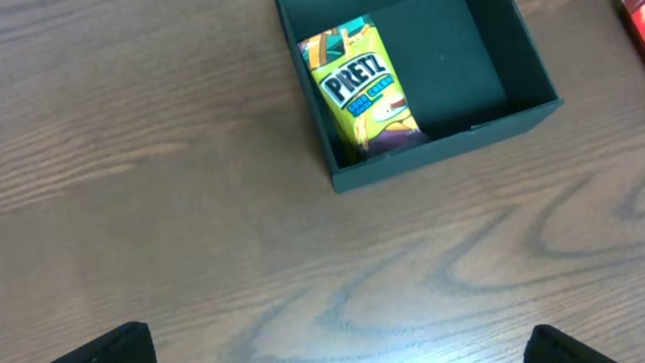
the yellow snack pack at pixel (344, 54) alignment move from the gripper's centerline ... right by 0.9 centimetres and up by 2.9 centimetres
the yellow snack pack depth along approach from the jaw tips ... 34.6 centimetres
